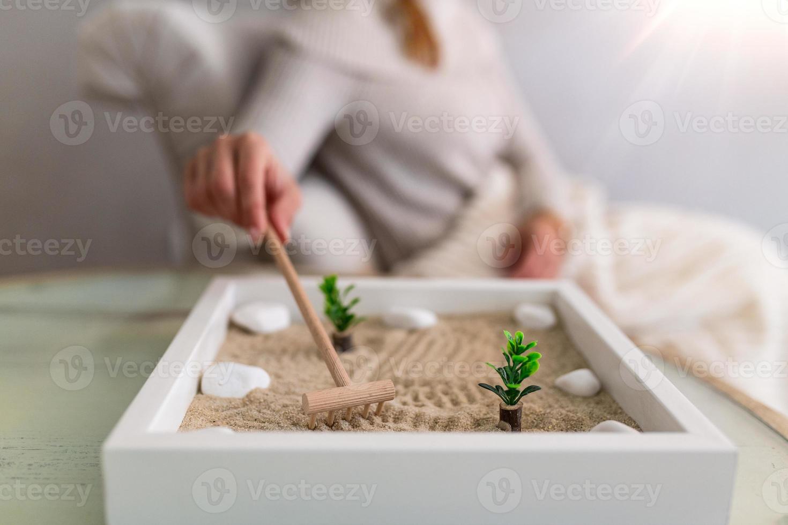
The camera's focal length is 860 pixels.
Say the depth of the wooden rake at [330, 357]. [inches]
About 14.3 in.
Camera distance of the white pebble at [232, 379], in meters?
About 0.363 m.
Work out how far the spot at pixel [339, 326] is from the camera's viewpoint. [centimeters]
About 42.2 cm.
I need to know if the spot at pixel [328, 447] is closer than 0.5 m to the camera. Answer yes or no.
Yes.
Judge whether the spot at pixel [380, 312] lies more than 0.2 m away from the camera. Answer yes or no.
Yes.
